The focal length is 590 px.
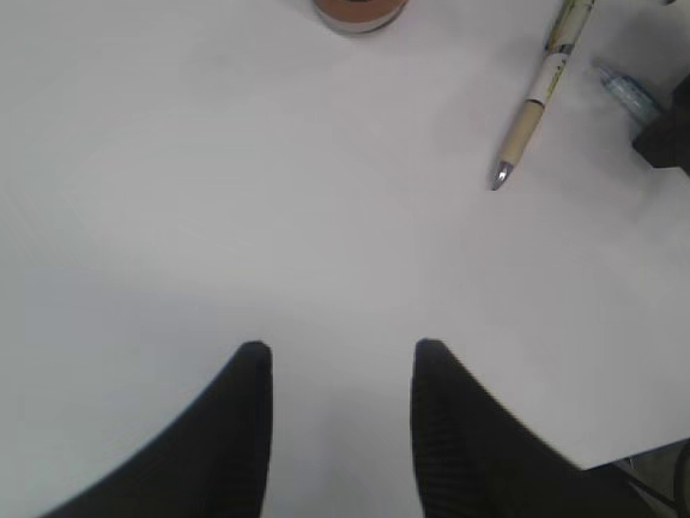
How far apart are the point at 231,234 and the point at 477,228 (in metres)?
0.135

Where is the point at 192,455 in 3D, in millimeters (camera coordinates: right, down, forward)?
(-20, 26, 79)

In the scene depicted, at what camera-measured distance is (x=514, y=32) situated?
1.121ft

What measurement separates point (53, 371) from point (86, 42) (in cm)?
16.9

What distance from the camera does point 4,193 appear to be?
0.294 meters

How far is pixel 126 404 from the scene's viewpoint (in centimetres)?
29.7

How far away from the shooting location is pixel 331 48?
32.5 centimetres

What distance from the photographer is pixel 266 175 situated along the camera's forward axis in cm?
31.5

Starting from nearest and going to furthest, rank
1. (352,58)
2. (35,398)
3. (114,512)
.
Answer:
(114,512) < (35,398) < (352,58)

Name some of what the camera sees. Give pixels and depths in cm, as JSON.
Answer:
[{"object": "beige pen", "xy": [545, 77], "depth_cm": 33.6}]

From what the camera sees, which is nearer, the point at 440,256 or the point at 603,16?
the point at 440,256

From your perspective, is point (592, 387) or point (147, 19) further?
point (592, 387)

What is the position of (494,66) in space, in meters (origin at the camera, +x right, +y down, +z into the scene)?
(0.086, -0.111, 0.339)

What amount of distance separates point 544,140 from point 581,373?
0.433 ft

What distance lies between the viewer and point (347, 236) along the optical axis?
31.9cm

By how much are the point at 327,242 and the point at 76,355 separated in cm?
13.8

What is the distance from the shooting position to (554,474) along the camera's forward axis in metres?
0.075

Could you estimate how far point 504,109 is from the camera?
33.8cm
